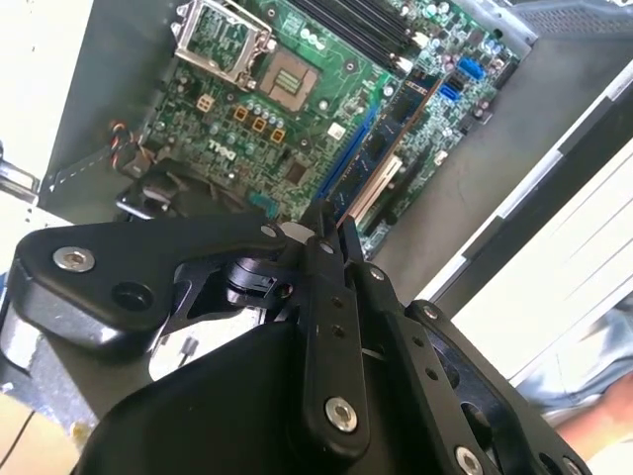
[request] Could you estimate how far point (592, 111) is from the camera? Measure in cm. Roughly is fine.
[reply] roughly 20 centimetres
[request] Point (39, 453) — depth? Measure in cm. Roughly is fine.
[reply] roughly 57 centimetres
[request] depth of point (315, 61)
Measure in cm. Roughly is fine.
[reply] roughly 33 centimetres
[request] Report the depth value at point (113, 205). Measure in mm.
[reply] roughly 266 millimetres
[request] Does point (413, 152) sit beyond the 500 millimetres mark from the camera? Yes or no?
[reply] no
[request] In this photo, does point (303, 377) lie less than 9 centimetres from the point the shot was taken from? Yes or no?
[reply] yes
